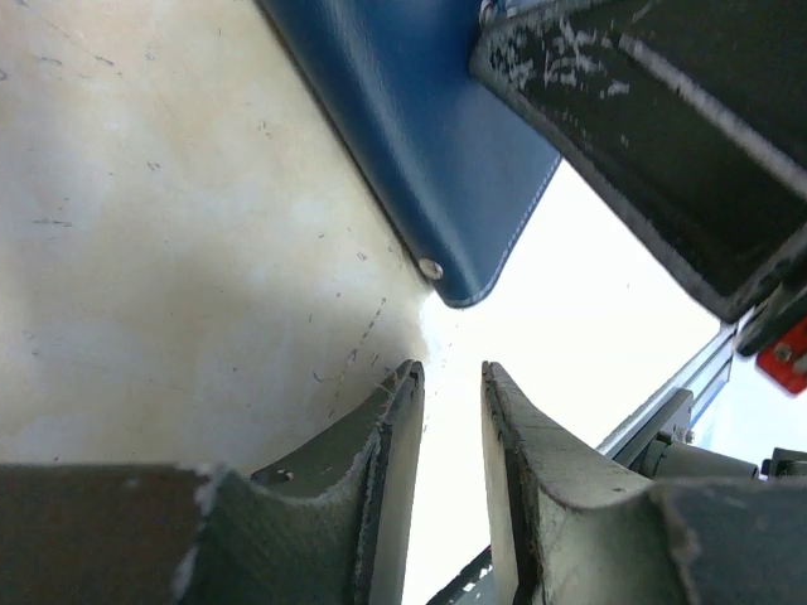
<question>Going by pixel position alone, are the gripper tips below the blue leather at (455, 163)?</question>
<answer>yes</answer>
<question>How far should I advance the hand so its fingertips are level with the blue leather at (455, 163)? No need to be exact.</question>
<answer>approximately 3 cm</answer>
